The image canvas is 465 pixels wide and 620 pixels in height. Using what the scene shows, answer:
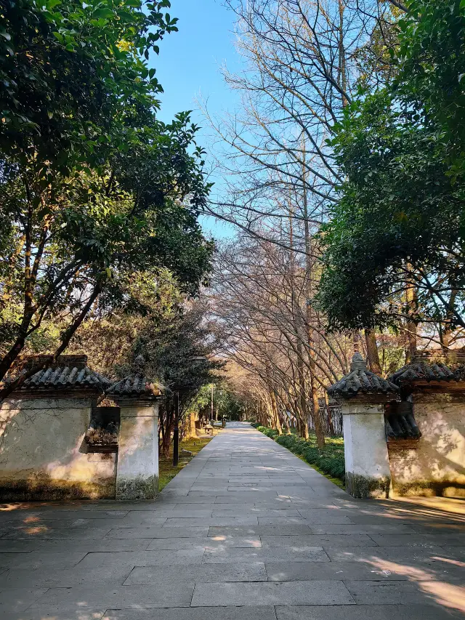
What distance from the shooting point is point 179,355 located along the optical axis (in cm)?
1503

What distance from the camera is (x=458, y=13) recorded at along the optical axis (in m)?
3.72

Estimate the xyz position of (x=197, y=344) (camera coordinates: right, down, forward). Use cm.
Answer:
(-124, 122, 1630)

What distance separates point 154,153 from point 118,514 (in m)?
5.74

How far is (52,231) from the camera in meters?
6.84

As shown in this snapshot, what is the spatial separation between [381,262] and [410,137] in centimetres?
206

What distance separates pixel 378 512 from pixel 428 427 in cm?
207

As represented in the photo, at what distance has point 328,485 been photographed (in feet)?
33.5

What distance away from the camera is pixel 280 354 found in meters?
28.5

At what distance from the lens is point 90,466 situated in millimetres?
8688

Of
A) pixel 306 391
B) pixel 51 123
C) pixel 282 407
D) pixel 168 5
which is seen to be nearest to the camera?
pixel 51 123

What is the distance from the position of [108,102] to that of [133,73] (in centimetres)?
55

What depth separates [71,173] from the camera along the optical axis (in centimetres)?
568

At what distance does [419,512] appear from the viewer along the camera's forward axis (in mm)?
7121

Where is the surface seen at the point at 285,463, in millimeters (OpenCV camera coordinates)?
(1748, 5019, 14883)

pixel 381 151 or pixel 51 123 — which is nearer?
pixel 51 123

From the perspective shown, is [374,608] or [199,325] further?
[199,325]

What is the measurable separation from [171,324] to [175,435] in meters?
3.58

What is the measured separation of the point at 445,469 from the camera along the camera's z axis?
8.31m

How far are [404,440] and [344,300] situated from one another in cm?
291

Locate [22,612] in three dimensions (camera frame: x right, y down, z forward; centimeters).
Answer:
(-176, 254, 383)

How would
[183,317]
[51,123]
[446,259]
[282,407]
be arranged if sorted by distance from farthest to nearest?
1. [282,407]
2. [183,317]
3. [446,259]
4. [51,123]

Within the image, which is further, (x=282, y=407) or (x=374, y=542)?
(x=282, y=407)
